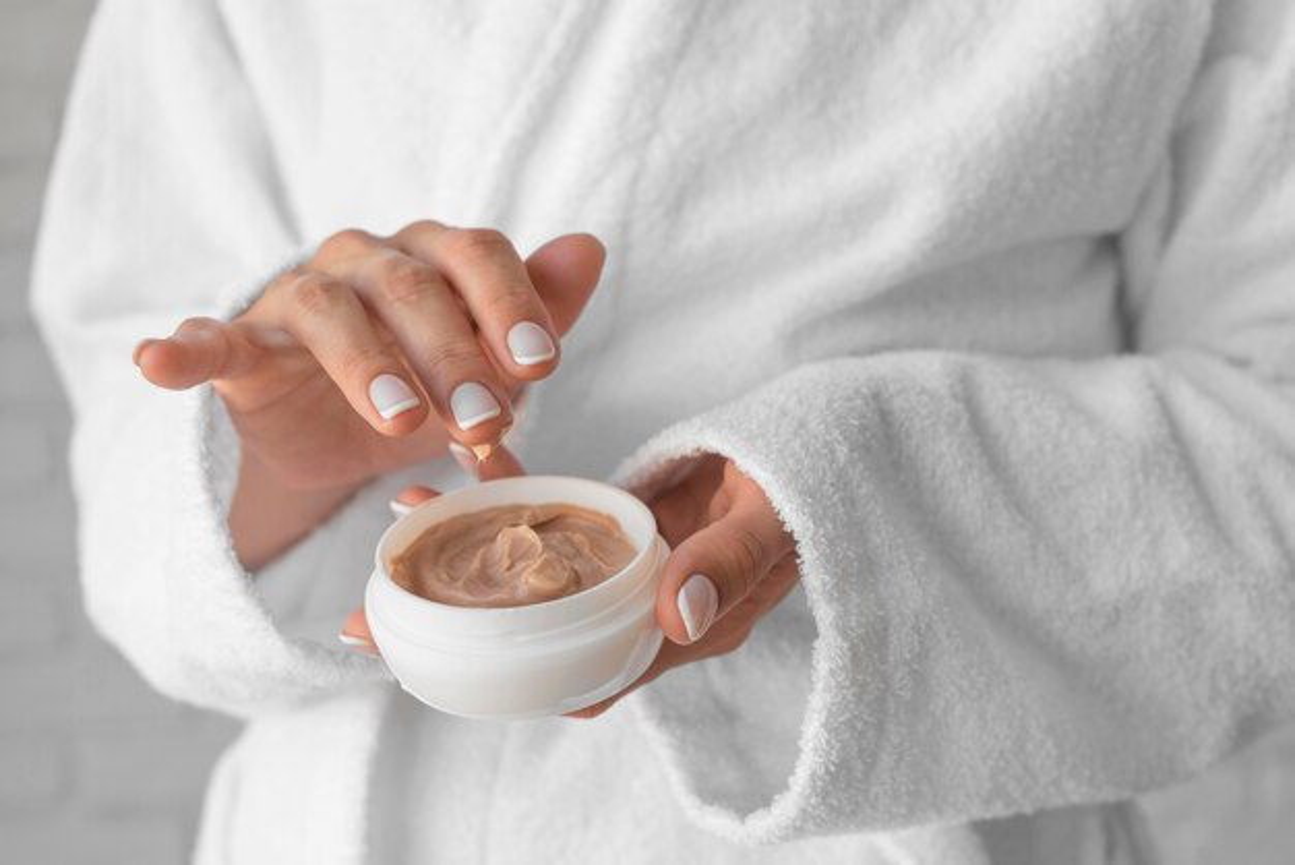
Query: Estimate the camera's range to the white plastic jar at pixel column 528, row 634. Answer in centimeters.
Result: 55.5 cm.
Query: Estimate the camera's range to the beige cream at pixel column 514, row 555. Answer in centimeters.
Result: 59.6 cm.
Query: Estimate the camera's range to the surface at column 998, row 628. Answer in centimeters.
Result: 66.3 cm.
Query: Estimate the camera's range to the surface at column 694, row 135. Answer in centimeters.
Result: 68.5 cm.
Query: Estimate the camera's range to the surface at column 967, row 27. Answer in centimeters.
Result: 69.7 cm.
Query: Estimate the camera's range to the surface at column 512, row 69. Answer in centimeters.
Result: 68.6 cm.
